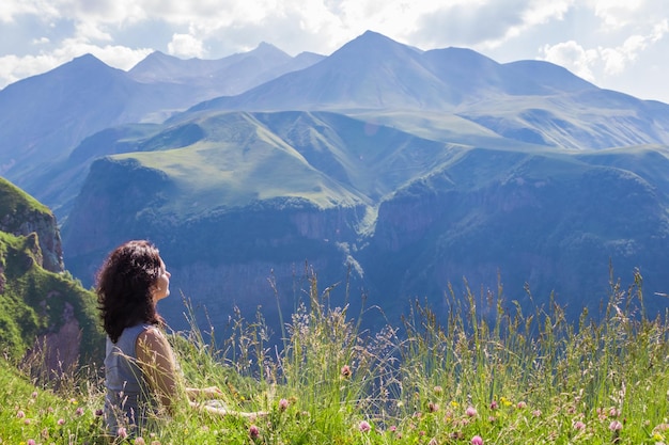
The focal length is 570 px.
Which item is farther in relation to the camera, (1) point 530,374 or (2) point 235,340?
(2) point 235,340

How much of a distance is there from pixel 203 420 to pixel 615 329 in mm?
3247

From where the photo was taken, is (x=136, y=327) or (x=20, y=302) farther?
(x=20, y=302)

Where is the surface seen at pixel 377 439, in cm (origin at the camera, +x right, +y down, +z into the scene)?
(29, 148, 388)

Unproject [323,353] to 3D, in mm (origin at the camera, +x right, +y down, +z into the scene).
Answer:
(-84, 983, 4258)

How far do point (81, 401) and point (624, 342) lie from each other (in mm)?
5634

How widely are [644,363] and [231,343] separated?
3357mm

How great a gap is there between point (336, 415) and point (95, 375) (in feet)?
12.8

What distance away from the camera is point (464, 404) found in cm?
407

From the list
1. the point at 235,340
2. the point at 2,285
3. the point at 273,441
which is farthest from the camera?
the point at 2,285

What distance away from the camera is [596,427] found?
3.62m

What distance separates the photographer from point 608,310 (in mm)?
4332

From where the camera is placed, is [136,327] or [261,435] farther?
[136,327]

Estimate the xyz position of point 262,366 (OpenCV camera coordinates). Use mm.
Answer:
(-534, 1068, 4215)

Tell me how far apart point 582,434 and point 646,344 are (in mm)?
891

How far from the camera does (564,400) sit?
3.71 m

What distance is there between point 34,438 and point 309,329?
2435 millimetres

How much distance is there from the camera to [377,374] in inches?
203

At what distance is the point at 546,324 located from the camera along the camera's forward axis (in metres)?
4.27

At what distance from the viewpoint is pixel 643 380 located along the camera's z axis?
13.3 feet

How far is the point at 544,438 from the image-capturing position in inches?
141

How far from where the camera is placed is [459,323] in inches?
186

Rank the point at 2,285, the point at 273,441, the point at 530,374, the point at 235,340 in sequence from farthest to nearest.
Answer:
the point at 2,285, the point at 235,340, the point at 530,374, the point at 273,441
